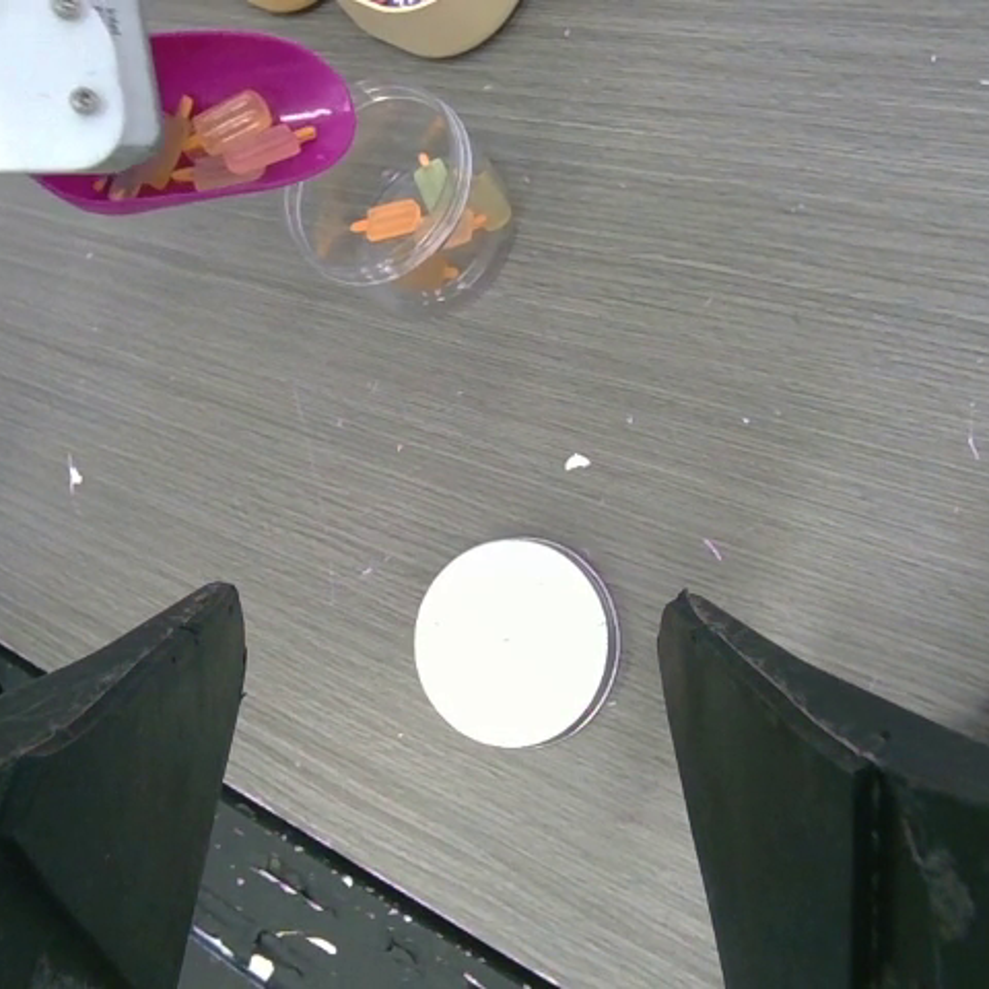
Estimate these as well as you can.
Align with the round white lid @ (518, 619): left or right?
Right.

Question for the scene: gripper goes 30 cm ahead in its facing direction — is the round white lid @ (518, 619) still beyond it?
No.

